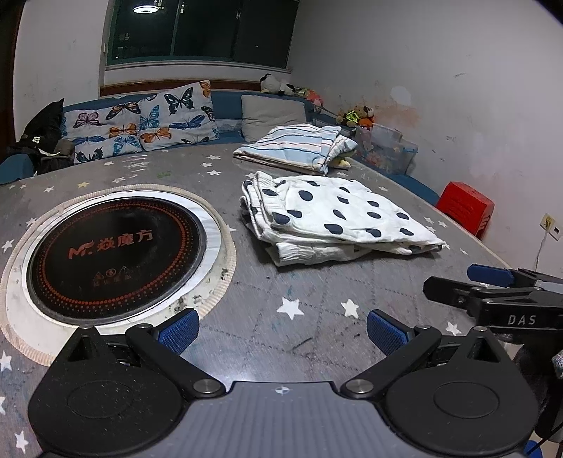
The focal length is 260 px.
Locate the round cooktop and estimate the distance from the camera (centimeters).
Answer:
(116, 246), 26.2 centimeters

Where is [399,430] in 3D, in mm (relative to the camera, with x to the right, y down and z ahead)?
(26, 41, 44)

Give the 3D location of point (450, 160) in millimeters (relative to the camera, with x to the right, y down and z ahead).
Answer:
(1170, -608, 1499)

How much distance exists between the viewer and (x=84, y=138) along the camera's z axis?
4.090 feet

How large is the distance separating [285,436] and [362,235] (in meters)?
0.274

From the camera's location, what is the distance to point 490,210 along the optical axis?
3.879ft

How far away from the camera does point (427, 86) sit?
1.457 m

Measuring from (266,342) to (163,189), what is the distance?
305 mm

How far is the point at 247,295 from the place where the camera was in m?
0.238

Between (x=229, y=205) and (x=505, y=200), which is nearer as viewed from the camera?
(x=229, y=205)

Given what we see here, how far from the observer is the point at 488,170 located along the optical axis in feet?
4.142

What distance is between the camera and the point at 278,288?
0.825 feet

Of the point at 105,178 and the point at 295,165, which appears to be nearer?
the point at 105,178

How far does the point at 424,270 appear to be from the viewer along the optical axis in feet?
1.037

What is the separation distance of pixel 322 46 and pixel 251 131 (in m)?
1.372

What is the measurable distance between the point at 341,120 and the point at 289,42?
155.5cm

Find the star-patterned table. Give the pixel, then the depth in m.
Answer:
(316, 303), 0.242 m

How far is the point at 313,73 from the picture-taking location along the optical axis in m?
2.381

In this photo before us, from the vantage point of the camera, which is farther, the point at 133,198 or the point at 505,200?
the point at 505,200
